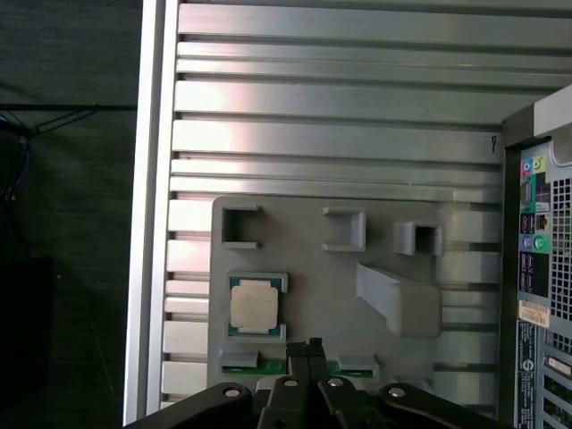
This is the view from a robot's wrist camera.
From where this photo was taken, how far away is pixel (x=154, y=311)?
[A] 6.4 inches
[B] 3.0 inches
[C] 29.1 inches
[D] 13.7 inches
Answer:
[D] 13.7 inches
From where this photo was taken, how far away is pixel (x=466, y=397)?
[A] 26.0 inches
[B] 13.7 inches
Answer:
[B] 13.7 inches
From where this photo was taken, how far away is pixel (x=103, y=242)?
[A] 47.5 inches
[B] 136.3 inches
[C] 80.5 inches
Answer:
[A] 47.5 inches
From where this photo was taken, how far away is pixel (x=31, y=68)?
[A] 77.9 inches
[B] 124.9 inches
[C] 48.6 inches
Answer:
[C] 48.6 inches
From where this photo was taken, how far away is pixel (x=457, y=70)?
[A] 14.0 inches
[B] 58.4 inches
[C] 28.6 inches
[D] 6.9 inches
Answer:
[A] 14.0 inches
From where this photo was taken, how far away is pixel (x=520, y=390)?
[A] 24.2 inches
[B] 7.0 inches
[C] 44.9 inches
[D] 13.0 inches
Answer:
[D] 13.0 inches
